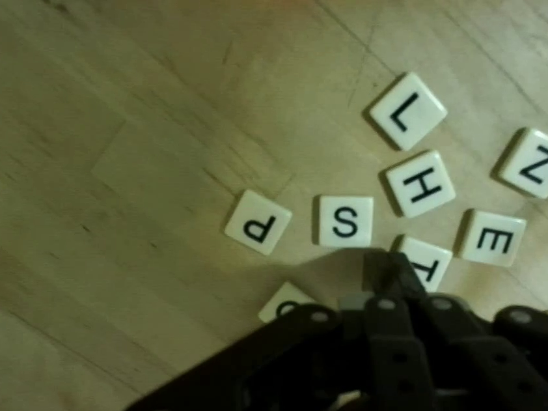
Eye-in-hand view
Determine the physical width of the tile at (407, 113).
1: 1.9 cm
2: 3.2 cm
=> 1
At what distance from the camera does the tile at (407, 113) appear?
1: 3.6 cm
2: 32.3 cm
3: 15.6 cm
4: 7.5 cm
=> 3
